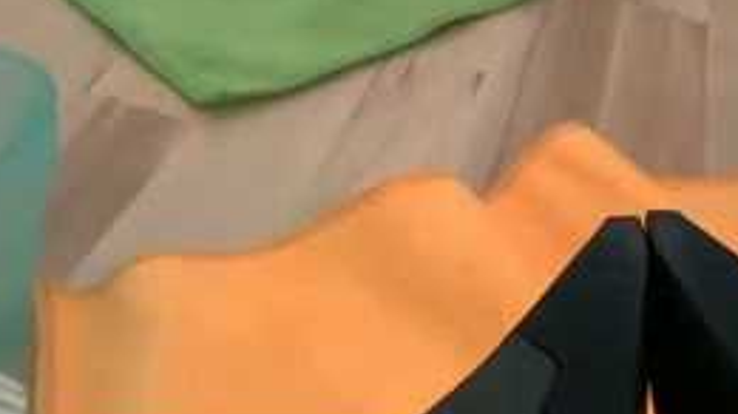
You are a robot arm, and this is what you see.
**How far away does the point at column 327, row 236 sit from the point where this was shot?**
About 27.0 centimetres from the camera.

**Which is the more faraway one, the point at column 475, row 194 or the point at column 361, row 296?**
It's the point at column 475, row 194.

**Quick one: depth of the point at column 202, row 9?**
About 36.4 centimetres from the camera.

**Camera distance of the point at column 430, row 233?**
Around 26.4 centimetres.

**What's the range from the camera to the point at column 569, row 242?**
Roughly 27.5 centimetres from the viewpoint.

